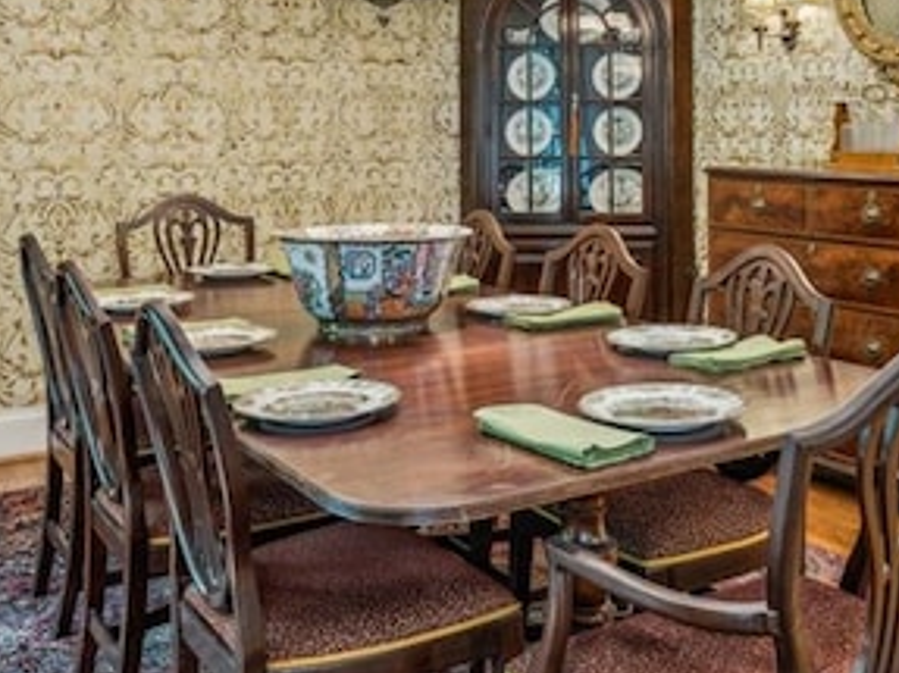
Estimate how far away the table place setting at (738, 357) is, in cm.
237.9
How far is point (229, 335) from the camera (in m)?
2.598
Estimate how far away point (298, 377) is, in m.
2.213
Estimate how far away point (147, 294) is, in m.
3.068
